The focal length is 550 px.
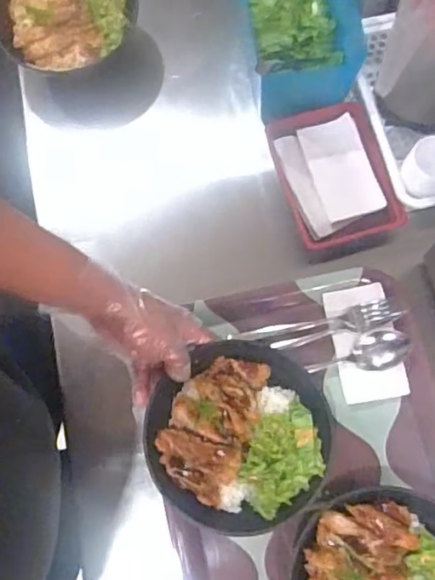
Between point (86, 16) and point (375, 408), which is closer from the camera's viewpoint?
point (375, 408)

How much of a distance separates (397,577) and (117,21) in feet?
2.289

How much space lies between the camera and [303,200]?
0.695 metres

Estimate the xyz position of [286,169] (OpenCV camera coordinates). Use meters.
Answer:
(0.084, -0.148, 0.693)

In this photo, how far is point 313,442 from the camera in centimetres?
54.1

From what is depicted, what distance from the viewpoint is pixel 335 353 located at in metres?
0.633

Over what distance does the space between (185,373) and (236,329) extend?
109 mm

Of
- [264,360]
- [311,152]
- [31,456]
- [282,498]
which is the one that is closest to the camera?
[31,456]

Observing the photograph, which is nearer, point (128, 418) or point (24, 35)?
point (128, 418)

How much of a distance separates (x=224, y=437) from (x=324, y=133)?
393 mm

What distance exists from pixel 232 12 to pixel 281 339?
0.438m

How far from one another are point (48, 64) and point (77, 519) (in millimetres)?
543

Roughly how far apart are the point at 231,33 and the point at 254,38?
0.112ft

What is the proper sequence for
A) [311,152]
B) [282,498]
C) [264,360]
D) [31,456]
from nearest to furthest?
[31,456], [282,498], [264,360], [311,152]

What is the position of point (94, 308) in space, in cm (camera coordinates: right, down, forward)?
(-11.6, 1.9, 51.4)

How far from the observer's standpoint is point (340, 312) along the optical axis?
64.0 centimetres

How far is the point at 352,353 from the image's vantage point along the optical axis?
0.622 metres

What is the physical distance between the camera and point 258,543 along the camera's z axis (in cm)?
58.3

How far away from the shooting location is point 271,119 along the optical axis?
711mm

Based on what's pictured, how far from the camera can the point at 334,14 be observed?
2.364ft

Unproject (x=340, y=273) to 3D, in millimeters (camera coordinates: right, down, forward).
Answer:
(142, -17, 653)

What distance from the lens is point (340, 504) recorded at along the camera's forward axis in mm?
533

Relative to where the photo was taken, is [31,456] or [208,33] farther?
[208,33]
